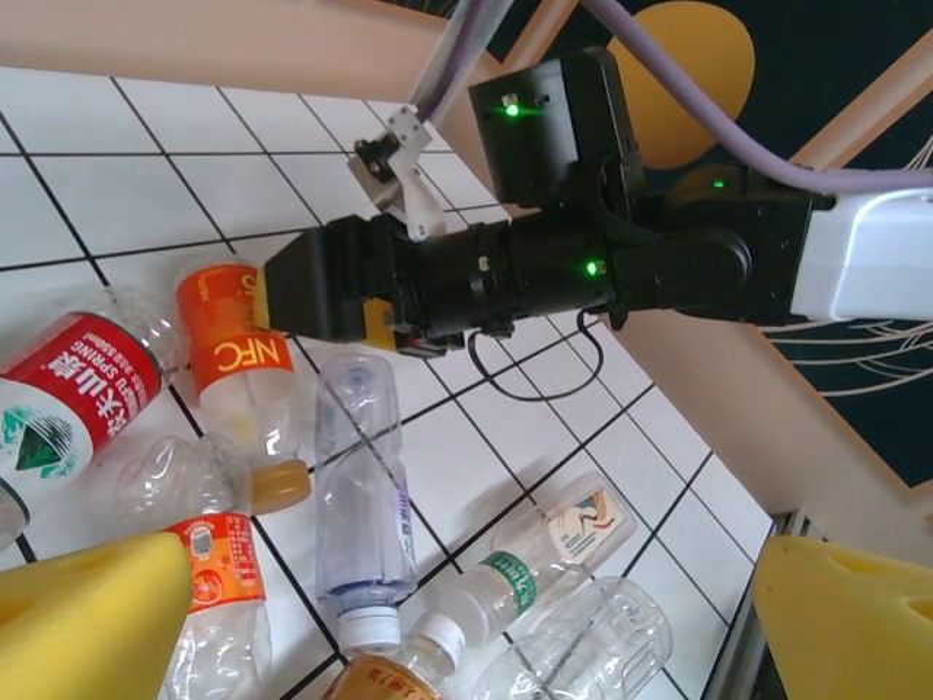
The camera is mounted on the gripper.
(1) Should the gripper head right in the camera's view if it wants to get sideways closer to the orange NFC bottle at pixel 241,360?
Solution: No.
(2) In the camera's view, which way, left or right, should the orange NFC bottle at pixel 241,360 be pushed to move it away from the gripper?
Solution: Left.
